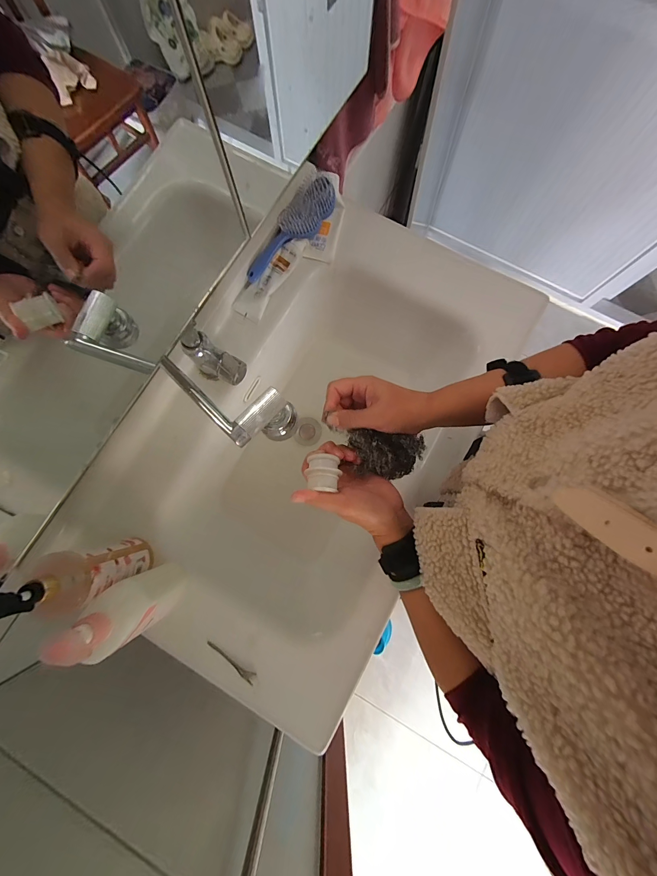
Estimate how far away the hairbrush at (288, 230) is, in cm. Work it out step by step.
Edge pixels: (333, 175), (250, 285)
Physical span parallel to the image plane ≈ 23.9 cm
Apparent span = √((333 − 250)² + (285 − 175)²) = 138 px
Focal length ≈ 310 px
Distance from the camera = focal length × physical span / apparent span = 310 × 23.9 / 138 = 53.7 cm
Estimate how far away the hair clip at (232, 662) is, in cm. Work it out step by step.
Edge pixels: (206, 644), (254, 680)
Physical span parallel to the image plane ≈ 8.6 cm
Apparent span = √((254 − 206)² + (680 − 644)²) = 60 px
Distance from the camera = focal length × physical span / apparent span = 310 × 8.6 / 60 = 44.4 cm
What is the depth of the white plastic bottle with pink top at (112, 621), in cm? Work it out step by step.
Edge pixels: (47, 664), (182, 571)
Physical span parallel to the image plane ≈ 19.7 cm
Apparent span = √((182 − 47)² + (664 − 571)²) = 164 px
Distance from the camera = focal length × physical span / apparent span = 310 × 19.7 / 164 = 37.2 cm
